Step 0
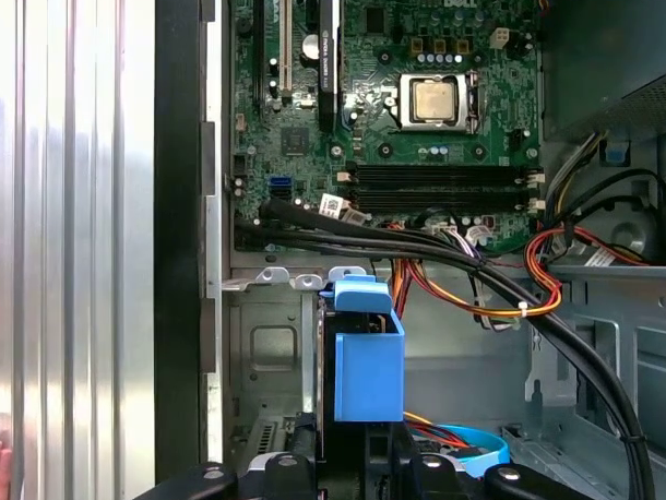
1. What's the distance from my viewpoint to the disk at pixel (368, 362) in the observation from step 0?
12.1 cm
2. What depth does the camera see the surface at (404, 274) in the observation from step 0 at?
28.5 cm
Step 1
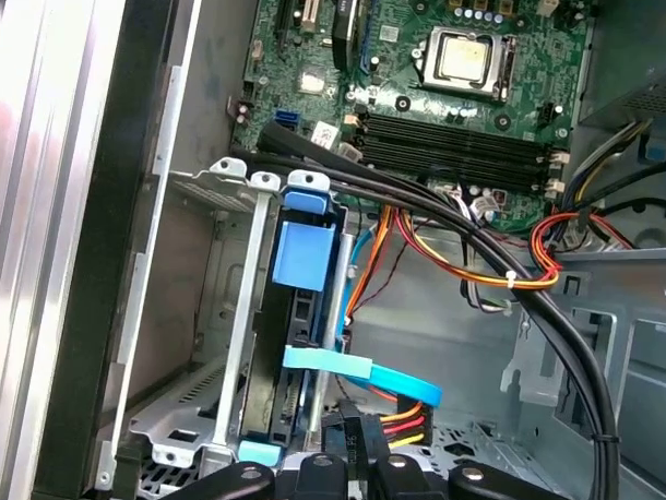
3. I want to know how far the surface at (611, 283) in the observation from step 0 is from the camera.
26.8 cm
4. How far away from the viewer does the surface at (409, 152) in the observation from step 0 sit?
34.4 cm
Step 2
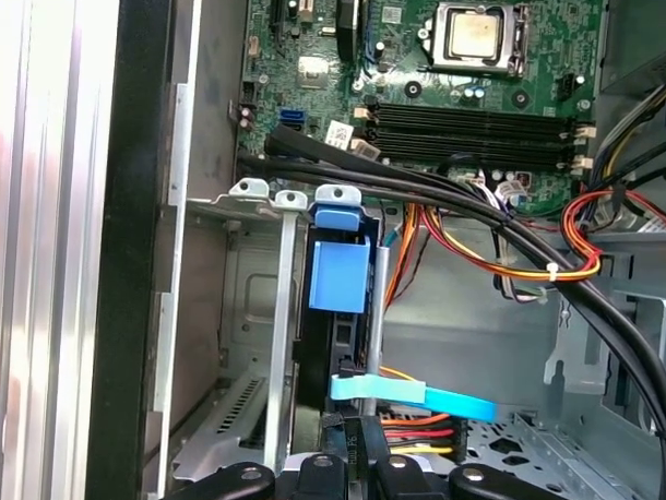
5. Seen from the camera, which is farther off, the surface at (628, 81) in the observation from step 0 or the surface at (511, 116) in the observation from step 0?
The surface at (511, 116) in the observation from step 0
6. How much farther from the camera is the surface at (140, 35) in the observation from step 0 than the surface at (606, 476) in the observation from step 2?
11.3 cm
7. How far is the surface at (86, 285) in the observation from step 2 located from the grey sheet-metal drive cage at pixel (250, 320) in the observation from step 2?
13.2 cm
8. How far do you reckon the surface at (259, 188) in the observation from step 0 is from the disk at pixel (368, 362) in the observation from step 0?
23.9 cm
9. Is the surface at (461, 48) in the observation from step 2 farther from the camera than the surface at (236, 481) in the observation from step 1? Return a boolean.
True
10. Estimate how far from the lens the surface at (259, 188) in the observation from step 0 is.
33.6 cm
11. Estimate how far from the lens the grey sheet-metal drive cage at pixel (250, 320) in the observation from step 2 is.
32.1 cm
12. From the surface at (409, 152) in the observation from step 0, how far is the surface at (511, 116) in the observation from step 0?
8.9 cm
